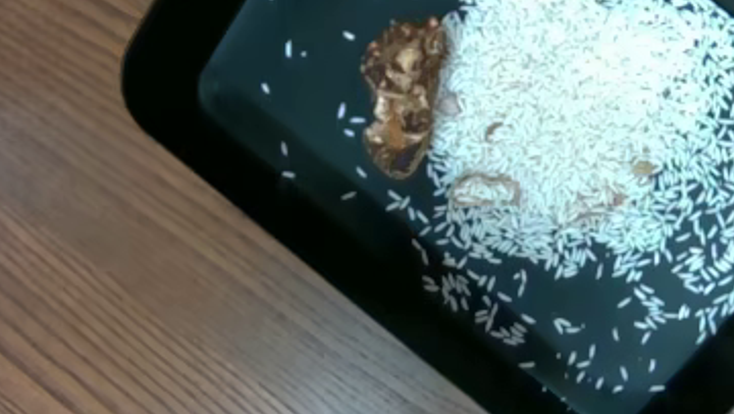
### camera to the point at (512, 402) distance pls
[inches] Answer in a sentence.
From the viewpoint of this photo, the point at (512, 402) is 10.6 in away.

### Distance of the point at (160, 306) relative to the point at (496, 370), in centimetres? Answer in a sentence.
Measured point to point, the point at (496, 370) and the point at (160, 306) are 17.0 cm apart.

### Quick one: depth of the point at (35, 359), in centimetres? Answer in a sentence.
The point at (35, 359) sits 36.9 cm from the camera.

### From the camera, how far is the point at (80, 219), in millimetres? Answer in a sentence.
The camera is separated from the point at (80, 219) by 348 mm.

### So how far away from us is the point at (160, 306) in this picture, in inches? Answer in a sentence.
From the viewpoint of this photo, the point at (160, 306) is 13.4 in away.

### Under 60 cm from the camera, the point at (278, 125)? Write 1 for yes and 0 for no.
1

